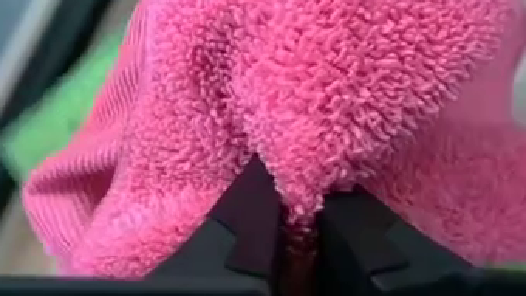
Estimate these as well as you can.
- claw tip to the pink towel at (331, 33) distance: 4 cm
